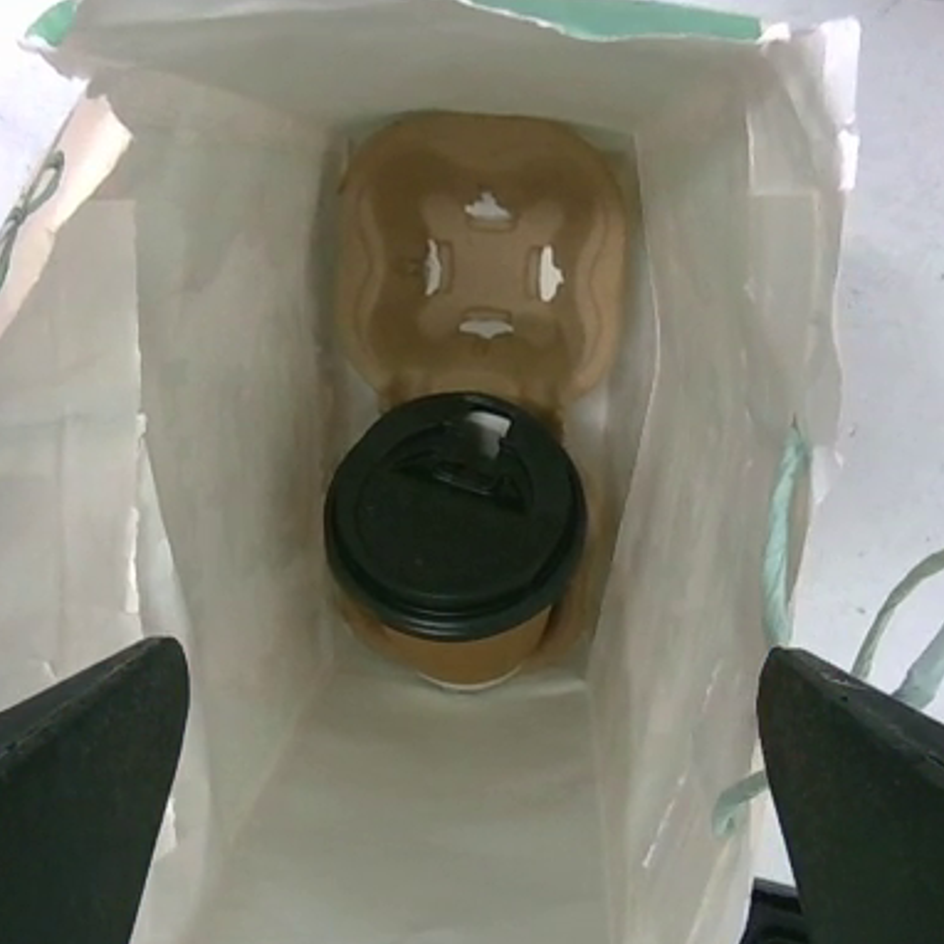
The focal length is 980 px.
please estimate depth for the tan moulded cup carrier at (483, 238)
(Unit: m) Tell me briefly. Answer: Maybe 0.390 metres.
How wide is the round black plastic lid at (455, 505), so I know how far to open the claw? (Unit: m) Tell me briefly. Answer: Somewhere near 0.085 metres.
Looking at this photo, what's the depth of the round black plastic lid at (455, 505)? (Unit: m) Tell me briefly. Answer: About 0.324 metres from the camera.
